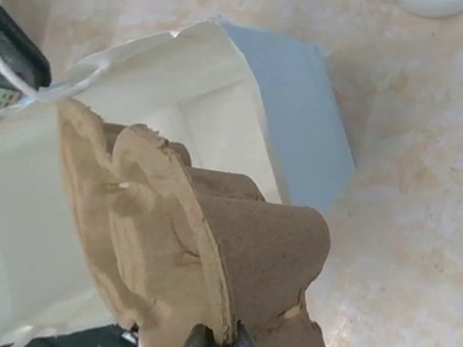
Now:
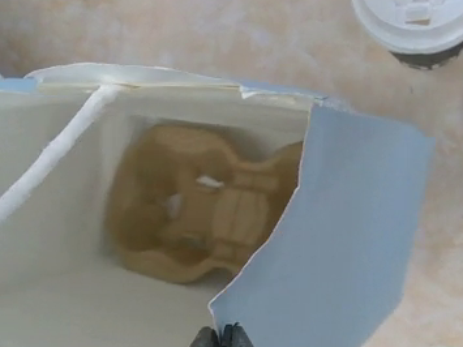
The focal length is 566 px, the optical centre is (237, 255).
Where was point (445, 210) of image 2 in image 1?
[368, 64]
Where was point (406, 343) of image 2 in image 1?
[343, 187]
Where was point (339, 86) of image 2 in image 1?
out of view
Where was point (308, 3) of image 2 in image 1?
out of view
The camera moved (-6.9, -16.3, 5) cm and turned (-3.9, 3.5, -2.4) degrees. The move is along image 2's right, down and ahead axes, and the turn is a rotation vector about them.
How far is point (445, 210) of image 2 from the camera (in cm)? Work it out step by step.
In image 1: (368, 64)
Lens distortion: small
Without the rotation = (368, 64) rotated by (3.9, -3.5, 2.4) degrees = (344, 28)
Parallax in y = 28 − 210 = -182 px
Pixels from centre = 28 − 255 = -227 px
Depth = (focal length × move down − pixels from centre × move ahead) / parallax = (566 × (-16.3) − (-227) × 5) / (-182) = (-9225.8 − (-1135)) / (-182) = -8090.8 / (-182) = 44.5 cm
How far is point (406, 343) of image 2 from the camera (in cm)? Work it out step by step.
In image 1: (343, 187)
Lens distortion: small
Without the rotation = (343, 187) rotated by (3.9, -3.5, 2.4) degrees = (312, 152)
Parallax in y = 152 − 343 = -191 px
Pixels from centre = 152 − 255 = -103 px
Depth = (focal length × move down − pixels from centre × move ahead) / parallax = (566 × (-16.3) − (-103) × 5) / (-191) = (-9225.8 − (-515)) / (-191) = -8710.8 / (-191) = 45.6 cm
